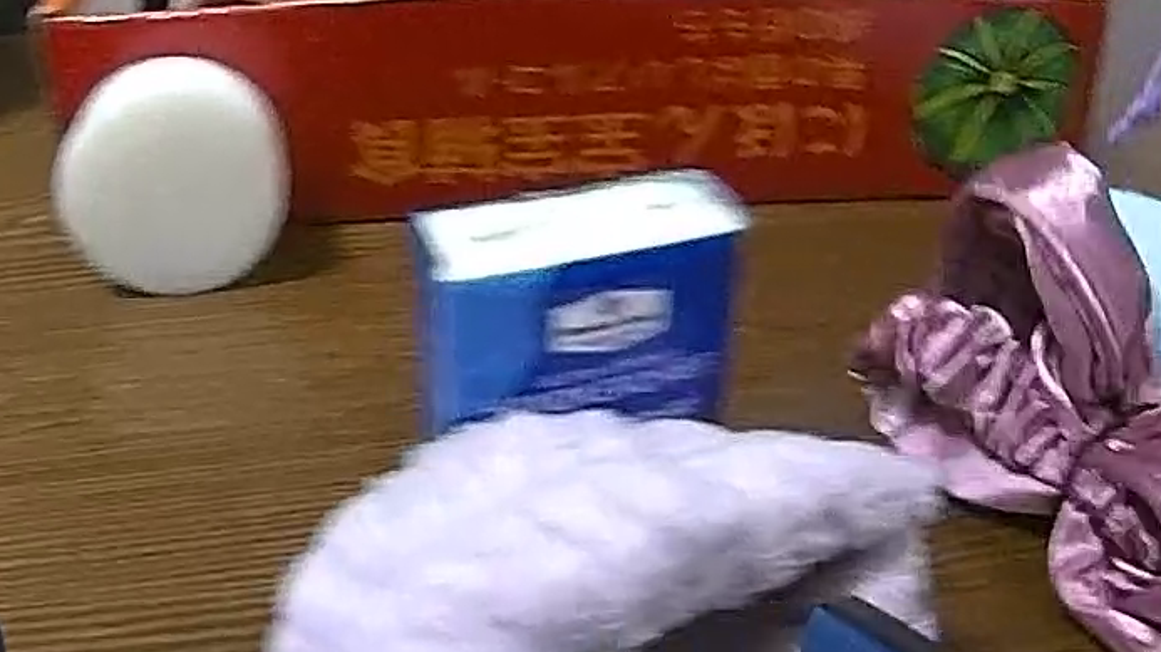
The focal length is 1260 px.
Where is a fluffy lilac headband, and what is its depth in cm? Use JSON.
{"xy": [582, 642], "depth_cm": 15.5}
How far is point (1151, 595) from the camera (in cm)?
19.8
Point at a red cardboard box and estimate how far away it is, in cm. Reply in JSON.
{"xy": [582, 139], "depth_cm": 36.5}
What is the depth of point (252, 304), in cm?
34.0
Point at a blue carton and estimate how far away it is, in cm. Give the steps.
Location: (582, 324)
Edge pixels: (418, 313), (735, 292)
Span in the image = sqrt((735 - 418)**2 + (313 - 292)**2) = 318 px
Real span ~ 5.5 cm
Depth = focal length * real span / span in the image = 1260 * 5.5 / 318 = 21.8 cm
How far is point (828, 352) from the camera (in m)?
0.306
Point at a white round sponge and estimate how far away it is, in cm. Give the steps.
Location: (171, 173)
Edge pixels: (51, 176), (292, 176)
Span in the image = 292 - 51 = 241 px
Real span ~ 6.5 cm
Depth = focal length * real span / span in the image = 1260 * 6.5 / 241 = 34.0 cm
